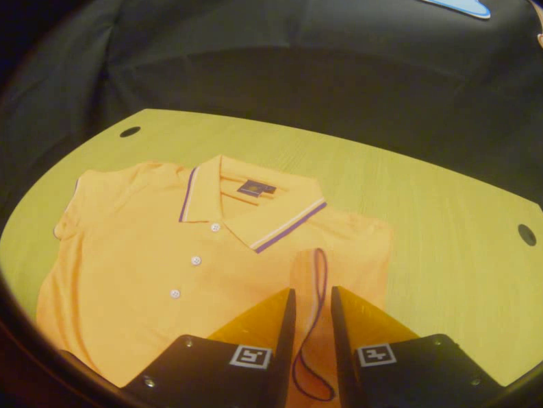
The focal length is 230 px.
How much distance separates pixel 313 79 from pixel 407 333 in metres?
0.424

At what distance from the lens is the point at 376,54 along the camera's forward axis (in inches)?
10.07

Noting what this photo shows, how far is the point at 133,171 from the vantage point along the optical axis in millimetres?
289

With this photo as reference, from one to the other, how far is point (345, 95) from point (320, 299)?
36.8 centimetres

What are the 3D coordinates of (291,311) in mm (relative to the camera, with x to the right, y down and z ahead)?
(9, 71, 113)

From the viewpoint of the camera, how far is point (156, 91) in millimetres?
495

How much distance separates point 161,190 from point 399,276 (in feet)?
0.981

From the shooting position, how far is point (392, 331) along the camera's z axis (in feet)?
0.252

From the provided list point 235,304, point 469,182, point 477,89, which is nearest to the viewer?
point 235,304

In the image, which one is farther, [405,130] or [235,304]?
[405,130]

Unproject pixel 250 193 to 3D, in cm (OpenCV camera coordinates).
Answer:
(-2.6, -1.4, 26.9)

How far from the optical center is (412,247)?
0.200 metres

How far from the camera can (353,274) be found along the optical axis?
18.1 cm

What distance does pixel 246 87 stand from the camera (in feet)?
1.313

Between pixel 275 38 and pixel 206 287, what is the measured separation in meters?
0.456

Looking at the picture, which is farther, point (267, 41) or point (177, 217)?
point (267, 41)

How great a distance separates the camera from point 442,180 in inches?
11.44

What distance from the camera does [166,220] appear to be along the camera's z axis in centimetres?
23.0

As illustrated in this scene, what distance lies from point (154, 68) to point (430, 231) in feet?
2.487

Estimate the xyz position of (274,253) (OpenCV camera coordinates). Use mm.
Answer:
(2, 54, 207)

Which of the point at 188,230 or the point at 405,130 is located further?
the point at 405,130

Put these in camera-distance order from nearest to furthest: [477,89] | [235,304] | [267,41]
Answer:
1. [235,304]
2. [477,89]
3. [267,41]

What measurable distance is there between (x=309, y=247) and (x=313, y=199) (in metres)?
0.077
